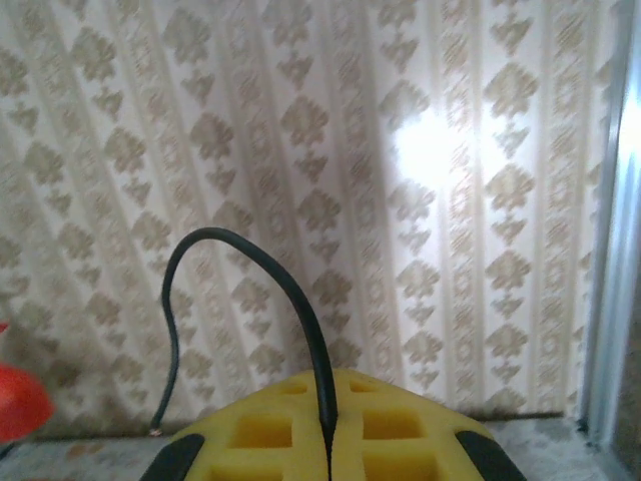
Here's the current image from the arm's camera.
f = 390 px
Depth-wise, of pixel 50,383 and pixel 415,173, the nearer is pixel 415,173.
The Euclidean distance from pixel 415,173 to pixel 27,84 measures 591 mm.
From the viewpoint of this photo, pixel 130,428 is 812 mm away.
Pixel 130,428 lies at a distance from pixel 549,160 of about 923 mm.
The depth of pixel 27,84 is 577 mm.
